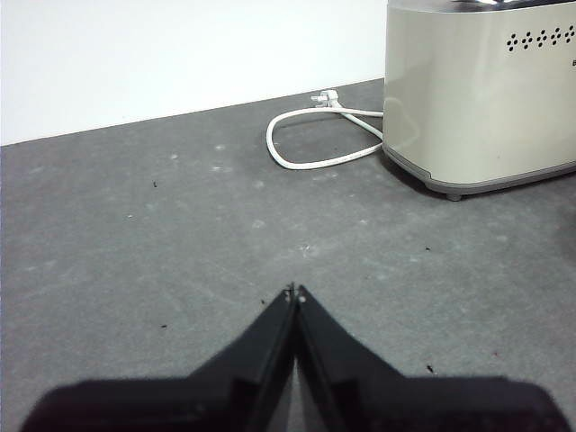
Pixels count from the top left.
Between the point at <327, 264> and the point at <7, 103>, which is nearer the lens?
The point at <327, 264>.
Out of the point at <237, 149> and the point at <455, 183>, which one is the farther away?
The point at <237, 149>.
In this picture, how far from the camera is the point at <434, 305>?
About 0.290 m.
